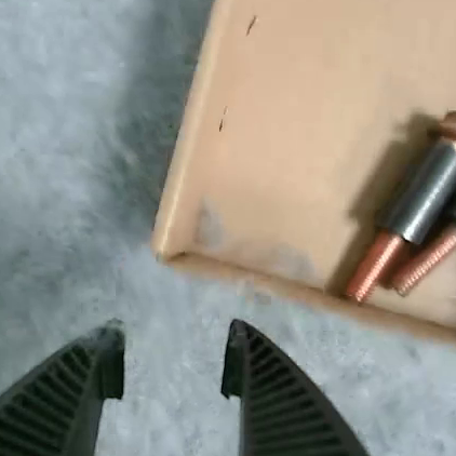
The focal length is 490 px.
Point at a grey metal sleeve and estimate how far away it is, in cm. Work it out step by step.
Pixel: (413, 212)
Edge pixels: (396, 234), (455, 146)
Span in the image = sqrt((455 - 396)^2 + (234 - 146)^2) = 106 px
Physical span: about 3.5 cm
Distance from the camera = focal length * physical span / span in the image = 490 * 3.5 / 106 = 16.2 cm
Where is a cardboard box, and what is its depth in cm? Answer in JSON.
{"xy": [324, 82], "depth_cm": 18.6}
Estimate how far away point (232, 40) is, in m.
0.164
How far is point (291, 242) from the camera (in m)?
0.191
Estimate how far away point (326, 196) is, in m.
0.187
